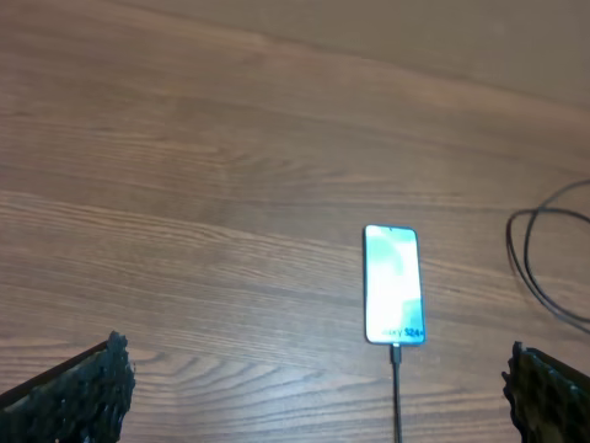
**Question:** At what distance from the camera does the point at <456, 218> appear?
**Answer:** 22.9 inches

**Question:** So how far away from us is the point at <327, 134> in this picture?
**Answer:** 24.5 inches

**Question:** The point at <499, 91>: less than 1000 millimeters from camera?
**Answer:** yes

